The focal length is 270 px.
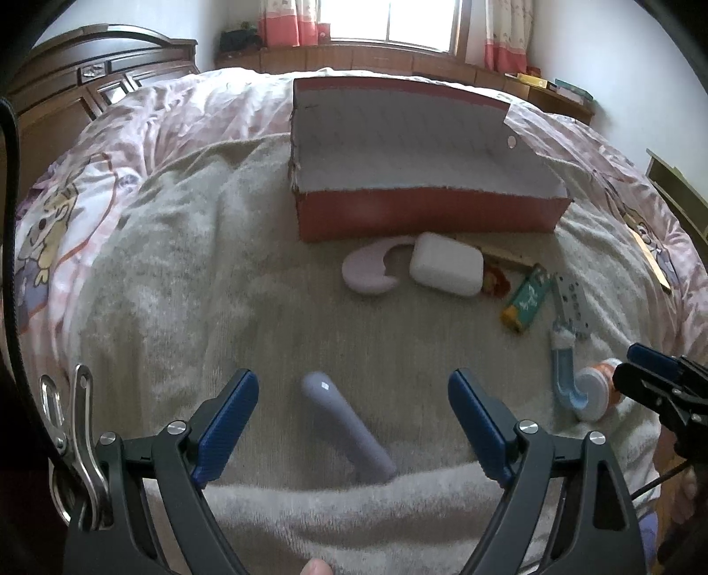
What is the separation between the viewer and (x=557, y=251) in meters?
0.23

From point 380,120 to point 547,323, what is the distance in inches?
11.18

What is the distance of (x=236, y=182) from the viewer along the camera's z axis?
249 millimetres

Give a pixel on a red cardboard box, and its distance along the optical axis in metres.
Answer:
[425,212], 0.202 metres

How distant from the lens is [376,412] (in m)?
0.14

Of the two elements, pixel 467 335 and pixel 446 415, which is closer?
pixel 446 415

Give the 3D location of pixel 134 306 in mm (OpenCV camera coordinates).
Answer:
(-160, 6, 151)

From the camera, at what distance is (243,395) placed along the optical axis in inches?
3.75

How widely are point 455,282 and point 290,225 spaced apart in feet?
0.46

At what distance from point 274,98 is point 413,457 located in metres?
0.59

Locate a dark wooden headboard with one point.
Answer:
(102, 80)

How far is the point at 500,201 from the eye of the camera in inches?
7.68

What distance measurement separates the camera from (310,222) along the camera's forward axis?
19.1 centimetres

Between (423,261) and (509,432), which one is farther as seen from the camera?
(423,261)

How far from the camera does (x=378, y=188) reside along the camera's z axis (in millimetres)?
175

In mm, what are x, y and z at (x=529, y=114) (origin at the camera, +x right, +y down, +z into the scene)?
(477, -499, 499)

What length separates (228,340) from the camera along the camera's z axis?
158 mm

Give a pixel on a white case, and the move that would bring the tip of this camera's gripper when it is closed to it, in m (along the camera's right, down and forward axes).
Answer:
(445, 264), offset (0.064, -0.058, 0.051)

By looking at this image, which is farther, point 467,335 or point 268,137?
point 268,137

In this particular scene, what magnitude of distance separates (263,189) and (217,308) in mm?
136
